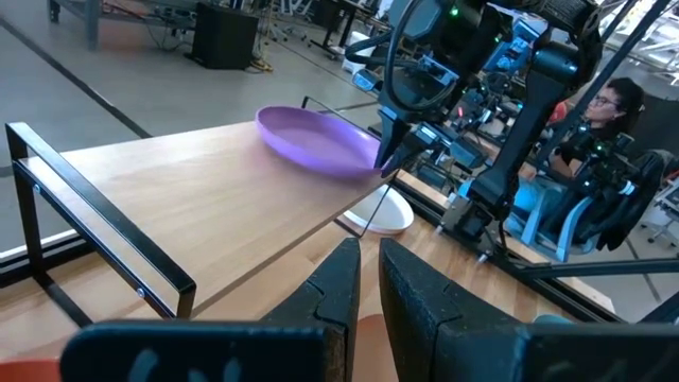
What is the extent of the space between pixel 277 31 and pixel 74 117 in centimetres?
372.3

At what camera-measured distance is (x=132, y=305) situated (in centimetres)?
36.4

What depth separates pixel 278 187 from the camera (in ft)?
1.259

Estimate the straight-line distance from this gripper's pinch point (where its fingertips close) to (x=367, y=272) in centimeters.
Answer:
45.6

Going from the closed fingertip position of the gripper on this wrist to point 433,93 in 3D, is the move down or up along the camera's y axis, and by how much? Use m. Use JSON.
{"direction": "up", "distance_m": 0.124}

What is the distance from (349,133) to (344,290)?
488 mm

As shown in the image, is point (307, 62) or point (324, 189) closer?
point (324, 189)

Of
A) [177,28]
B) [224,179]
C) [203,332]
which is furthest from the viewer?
[177,28]

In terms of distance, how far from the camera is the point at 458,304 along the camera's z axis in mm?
65

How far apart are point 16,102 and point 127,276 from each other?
2.374m

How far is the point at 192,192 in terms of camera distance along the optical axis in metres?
0.321

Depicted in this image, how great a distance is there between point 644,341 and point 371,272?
20.99 inches

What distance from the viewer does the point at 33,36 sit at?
2.516 meters

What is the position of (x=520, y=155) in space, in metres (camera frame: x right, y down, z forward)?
(0.320, -0.069, 0.612)

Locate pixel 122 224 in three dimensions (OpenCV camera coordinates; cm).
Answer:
(-14.0, 1.9, 21.7)

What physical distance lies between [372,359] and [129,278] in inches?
11.78

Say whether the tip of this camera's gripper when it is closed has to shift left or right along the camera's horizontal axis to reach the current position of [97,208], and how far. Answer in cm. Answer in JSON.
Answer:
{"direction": "left", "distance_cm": 16.9}

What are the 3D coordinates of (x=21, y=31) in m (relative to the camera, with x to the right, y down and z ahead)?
(-2.357, -1.197, 2.511)

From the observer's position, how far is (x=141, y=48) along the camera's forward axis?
3.130 metres

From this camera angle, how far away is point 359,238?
622mm

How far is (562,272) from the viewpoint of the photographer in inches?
27.01

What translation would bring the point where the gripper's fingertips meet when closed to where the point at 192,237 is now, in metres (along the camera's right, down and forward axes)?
(-0.131, 0.016, 0.167)

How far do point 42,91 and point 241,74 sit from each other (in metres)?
1.834

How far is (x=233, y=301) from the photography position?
1.363 ft

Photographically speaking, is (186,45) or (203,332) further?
(186,45)

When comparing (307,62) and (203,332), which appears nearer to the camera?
(203,332)

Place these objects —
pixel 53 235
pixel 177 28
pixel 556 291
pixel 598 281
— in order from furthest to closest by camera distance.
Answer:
pixel 177 28 > pixel 598 281 > pixel 556 291 > pixel 53 235
